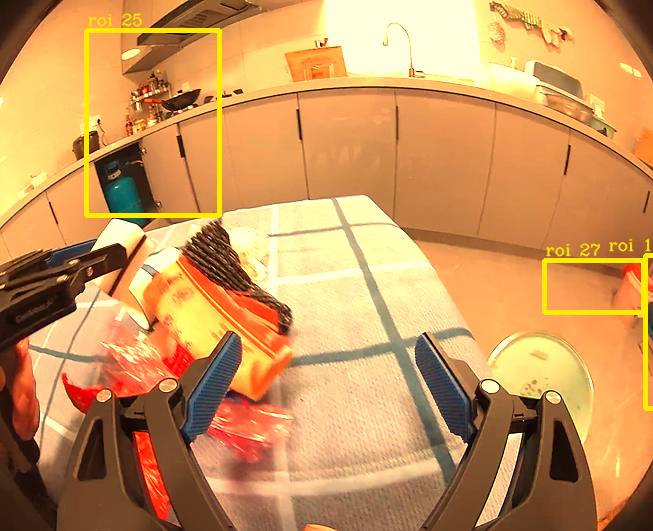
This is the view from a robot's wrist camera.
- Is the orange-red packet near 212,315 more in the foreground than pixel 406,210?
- yes
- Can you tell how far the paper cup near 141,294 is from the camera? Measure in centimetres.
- 19.4cm
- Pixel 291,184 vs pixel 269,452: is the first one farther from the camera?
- yes
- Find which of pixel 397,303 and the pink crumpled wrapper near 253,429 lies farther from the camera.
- pixel 397,303
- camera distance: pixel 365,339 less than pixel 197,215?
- yes
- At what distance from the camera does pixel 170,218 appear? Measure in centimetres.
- 165.9cm
